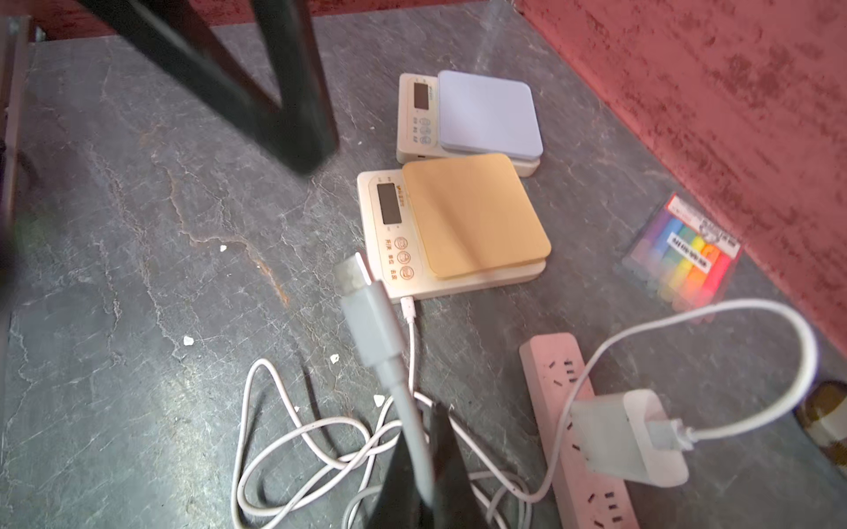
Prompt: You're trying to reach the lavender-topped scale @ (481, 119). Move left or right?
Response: Right

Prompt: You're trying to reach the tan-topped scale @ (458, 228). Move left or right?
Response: Right

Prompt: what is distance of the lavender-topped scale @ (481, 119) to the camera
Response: 354 millimeters

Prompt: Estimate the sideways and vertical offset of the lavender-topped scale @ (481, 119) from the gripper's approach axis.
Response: Right: 71 millimeters, up: 69 millimeters

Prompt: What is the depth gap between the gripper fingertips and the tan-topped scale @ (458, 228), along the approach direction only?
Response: 201 millimeters

